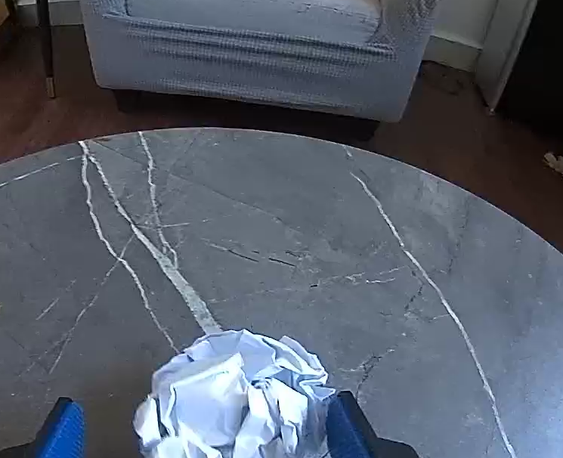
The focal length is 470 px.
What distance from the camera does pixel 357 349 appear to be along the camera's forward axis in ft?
0.517

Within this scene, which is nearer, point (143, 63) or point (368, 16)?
point (368, 16)

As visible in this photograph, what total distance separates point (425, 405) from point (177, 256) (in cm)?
10.6

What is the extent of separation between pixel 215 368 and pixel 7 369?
80 mm

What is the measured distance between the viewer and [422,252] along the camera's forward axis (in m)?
0.191

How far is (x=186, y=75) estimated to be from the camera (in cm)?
89.7

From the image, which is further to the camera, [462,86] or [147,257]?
[462,86]

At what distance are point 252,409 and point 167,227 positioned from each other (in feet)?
0.322

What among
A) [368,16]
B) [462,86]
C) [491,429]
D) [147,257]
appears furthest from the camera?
[462,86]

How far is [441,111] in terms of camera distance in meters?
1.247

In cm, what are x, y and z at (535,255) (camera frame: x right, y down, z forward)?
(12.4, 1.0, 20.2)

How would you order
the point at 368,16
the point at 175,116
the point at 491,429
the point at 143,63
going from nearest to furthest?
the point at 491,429 < the point at 368,16 < the point at 143,63 < the point at 175,116

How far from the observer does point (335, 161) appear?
221 millimetres

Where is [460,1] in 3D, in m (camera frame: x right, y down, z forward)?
(0.591, -0.724, 1.277)

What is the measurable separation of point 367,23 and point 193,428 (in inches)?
32.62

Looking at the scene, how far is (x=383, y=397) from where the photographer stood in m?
0.147

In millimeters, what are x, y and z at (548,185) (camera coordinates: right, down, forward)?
(737, -135, 1121)

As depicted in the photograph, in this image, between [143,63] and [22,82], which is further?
[22,82]

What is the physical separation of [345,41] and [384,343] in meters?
0.765

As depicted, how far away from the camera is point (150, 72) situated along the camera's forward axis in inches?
35.46

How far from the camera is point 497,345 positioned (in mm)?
166

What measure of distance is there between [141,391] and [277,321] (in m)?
0.053

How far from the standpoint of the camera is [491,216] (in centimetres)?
21.3
